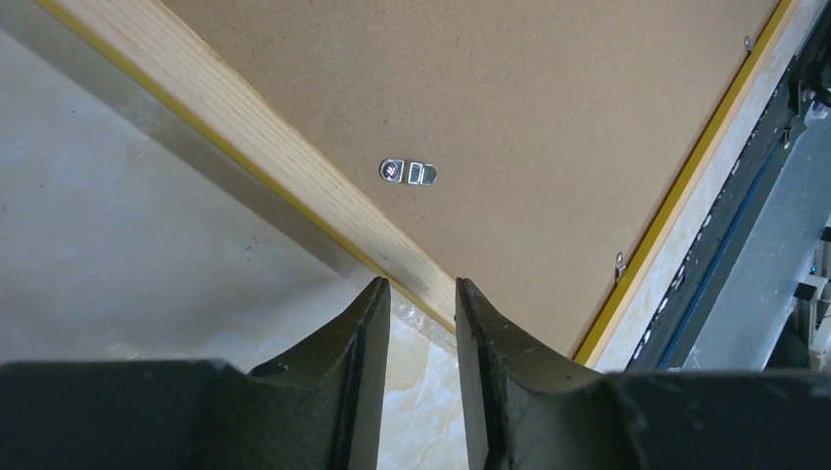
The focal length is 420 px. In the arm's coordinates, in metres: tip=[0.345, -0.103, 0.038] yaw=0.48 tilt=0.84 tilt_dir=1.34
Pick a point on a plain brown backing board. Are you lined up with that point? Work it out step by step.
Plain brown backing board: at (552, 95)
Going straight down, the gripper lands at: (409, 282)
Gap right in the image ≈ 0.094 m
Gap up in the image ≈ 0.070 m
Image right, in the arm's axes = (cos(yaw), sin(yaw)) = (cos(0.48), sin(0.48)) = (0.887, 0.462)
Image up, in the arm's axes = (-sin(yaw), cos(yaw)) = (-0.462, 0.887)
Move = gap right × image right + gap up × image up = 0.094 × (0.887, 0.462) + 0.070 × (-0.462, 0.887) = (0.051, 0.106) m
Goal = tip + move = (0.345, -0.103) + (0.051, 0.106) = (0.396, 0.003) m
Length of the move = √(0.051² + 0.106²) = 0.118 m
Lined up (within 0.02 m)? 0.118 ≥ 0.02, so no
